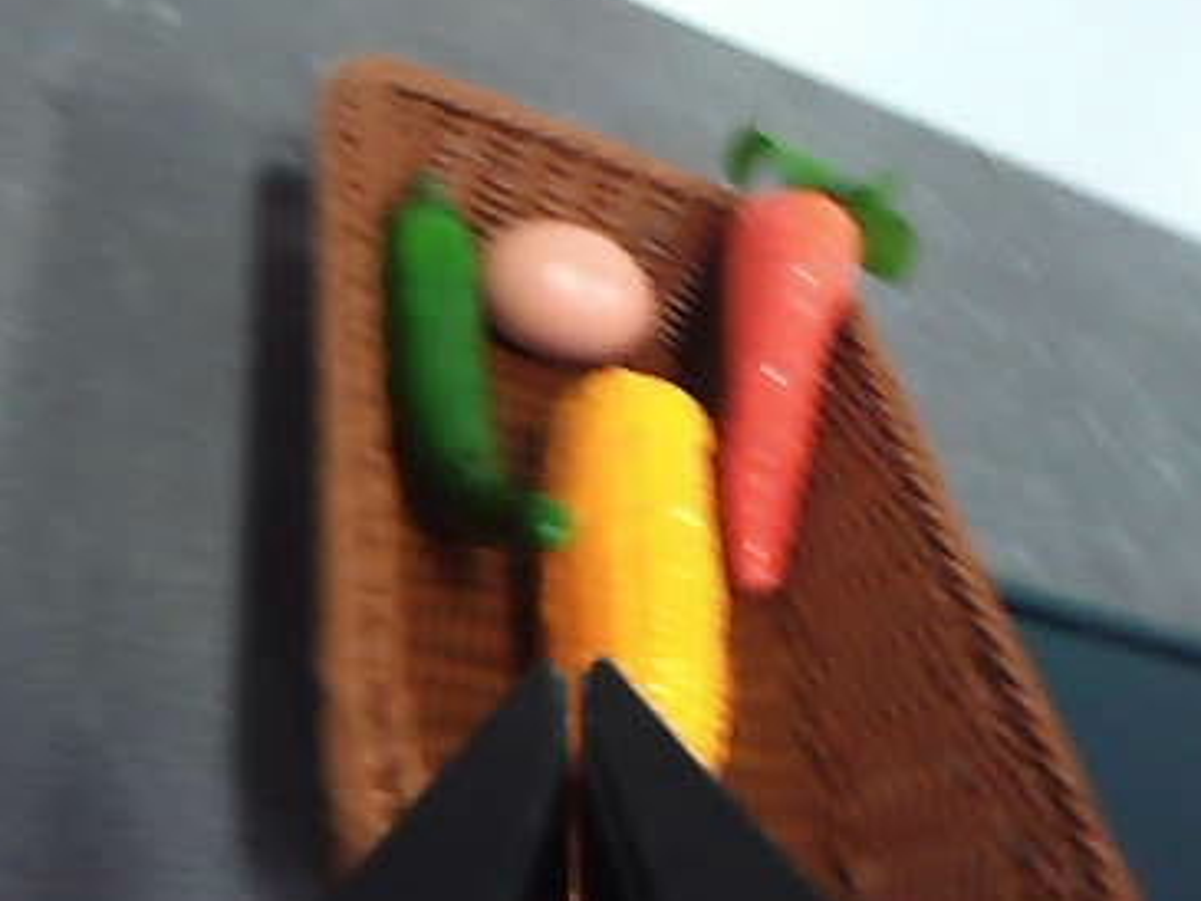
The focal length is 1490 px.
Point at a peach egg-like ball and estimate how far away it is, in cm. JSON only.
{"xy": [570, 291], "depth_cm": 46.1}
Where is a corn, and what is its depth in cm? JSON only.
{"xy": [633, 554], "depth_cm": 36.1}
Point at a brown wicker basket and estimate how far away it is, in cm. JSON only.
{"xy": [949, 784], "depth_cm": 38.1}
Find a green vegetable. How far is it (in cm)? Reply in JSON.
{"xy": [445, 373], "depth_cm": 40.9}
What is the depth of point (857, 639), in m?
0.42
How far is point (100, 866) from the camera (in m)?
0.30
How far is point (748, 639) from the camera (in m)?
0.43
